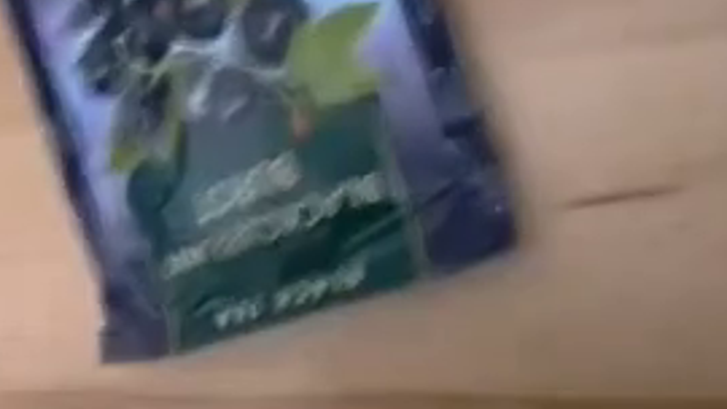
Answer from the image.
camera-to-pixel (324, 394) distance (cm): 12.0
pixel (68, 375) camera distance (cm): 13.9
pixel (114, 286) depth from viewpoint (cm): 13.1
